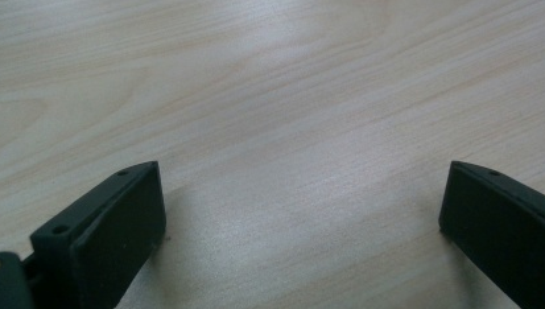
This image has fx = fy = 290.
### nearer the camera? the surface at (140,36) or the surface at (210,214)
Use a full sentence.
Looking at the surface at (140,36) and the surface at (210,214), the camera sits closer to the surface at (210,214).

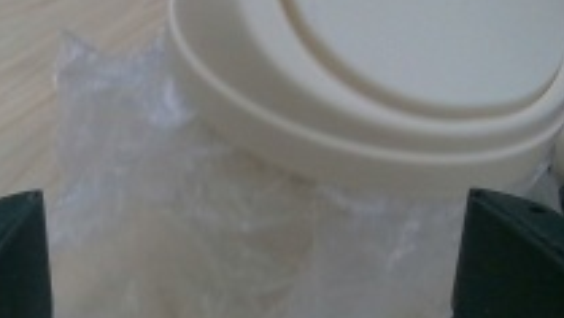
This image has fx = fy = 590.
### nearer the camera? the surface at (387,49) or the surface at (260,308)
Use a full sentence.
Looking at the surface at (387,49) and the surface at (260,308), the camera sits closer to the surface at (387,49).

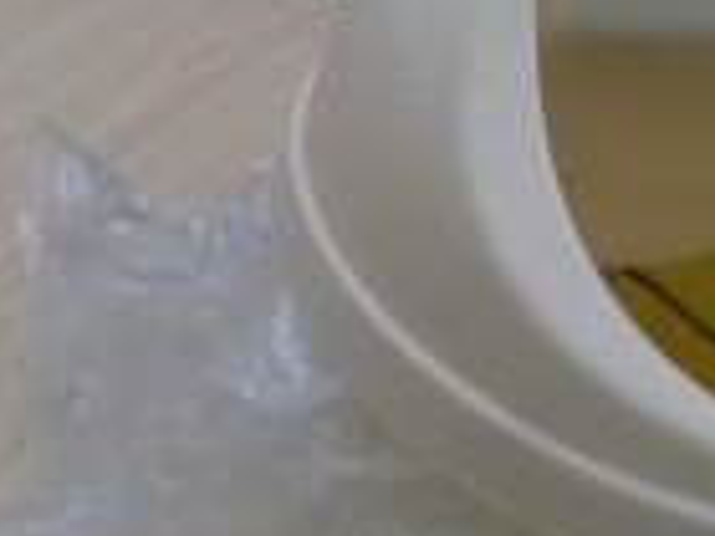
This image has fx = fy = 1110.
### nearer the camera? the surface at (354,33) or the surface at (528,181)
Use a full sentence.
Looking at the surface at (354,33) and the surface at (528,181), the camera sits closer to the surface at (528,181).

